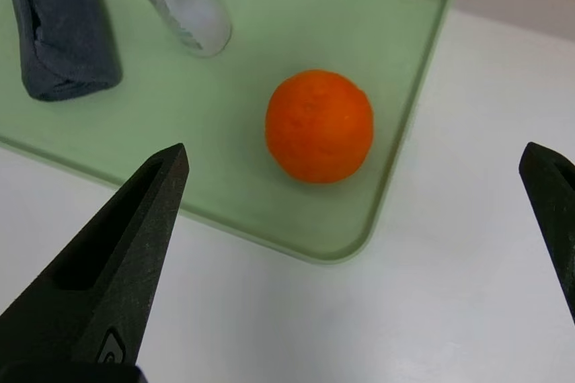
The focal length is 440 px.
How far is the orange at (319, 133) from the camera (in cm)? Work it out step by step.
True size ≈ 7.3 cm
Edges: (319, 70), (319, 183)
Size in pixels = 183 - 70 = 113 px
Depth = focal length * true size / size in pixels = 440 * 7.3 / 113 = 28.4 cm
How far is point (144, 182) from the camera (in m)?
0.101
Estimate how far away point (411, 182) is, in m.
0.325
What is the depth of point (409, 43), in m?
0.342
